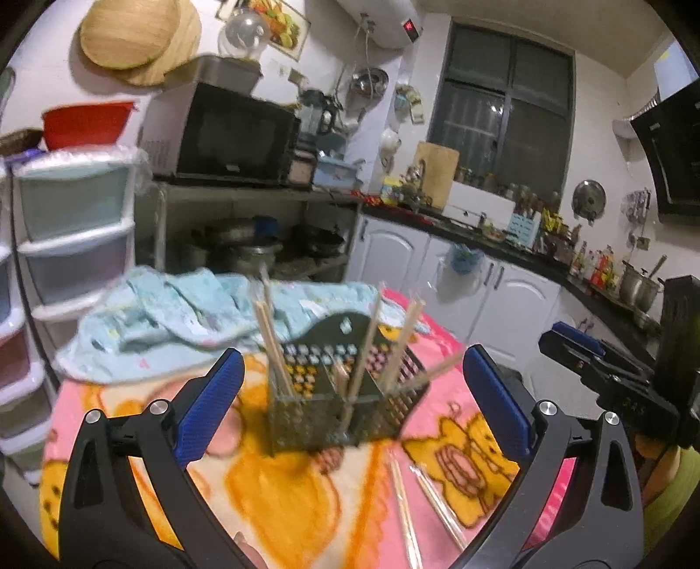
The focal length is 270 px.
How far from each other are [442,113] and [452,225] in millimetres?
1059

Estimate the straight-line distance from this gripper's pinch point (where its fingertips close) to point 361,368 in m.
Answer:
0.185

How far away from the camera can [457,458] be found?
29.5 centimetres

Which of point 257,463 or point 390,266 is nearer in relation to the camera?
point 257,463

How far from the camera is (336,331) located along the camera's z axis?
0.988 feet

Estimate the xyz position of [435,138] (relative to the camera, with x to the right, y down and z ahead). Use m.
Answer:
(0.680, -1.117, 1.875)

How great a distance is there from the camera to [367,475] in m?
0.257

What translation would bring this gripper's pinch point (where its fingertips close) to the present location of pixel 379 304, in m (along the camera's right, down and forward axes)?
(0.034, -0.006, 0.175)

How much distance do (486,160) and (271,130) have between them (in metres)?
1.716

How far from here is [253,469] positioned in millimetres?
230

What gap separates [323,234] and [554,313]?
4.545ft

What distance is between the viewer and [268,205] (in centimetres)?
137.0

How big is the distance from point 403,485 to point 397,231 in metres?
1.354

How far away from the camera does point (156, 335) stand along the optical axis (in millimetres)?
336

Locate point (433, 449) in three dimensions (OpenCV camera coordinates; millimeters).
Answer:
(116, 236, 308)

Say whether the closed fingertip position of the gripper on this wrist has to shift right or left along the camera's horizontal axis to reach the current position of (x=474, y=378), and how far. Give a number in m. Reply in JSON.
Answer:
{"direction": "right", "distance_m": 0.052}

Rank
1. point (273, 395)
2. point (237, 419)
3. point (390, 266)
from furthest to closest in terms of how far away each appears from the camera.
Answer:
point (390, 266) > point (237, 419) > point (273, 395)

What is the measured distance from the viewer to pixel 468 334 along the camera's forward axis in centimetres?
144.5

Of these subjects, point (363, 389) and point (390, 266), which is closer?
point (363, 389)

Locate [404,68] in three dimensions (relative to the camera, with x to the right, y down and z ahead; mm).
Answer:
(406, -1559, 1529)

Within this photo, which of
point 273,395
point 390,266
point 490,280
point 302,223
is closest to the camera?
point 273,395

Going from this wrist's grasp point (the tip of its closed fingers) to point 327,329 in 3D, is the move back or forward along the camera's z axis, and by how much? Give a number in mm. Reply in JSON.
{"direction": "forward", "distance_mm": 165}

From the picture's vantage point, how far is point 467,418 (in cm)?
37.4

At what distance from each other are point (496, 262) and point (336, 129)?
112.5cm

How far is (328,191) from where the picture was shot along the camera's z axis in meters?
1.273

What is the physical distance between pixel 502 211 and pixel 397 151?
91.0 centimetres

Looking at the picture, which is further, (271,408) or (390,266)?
(390,266)
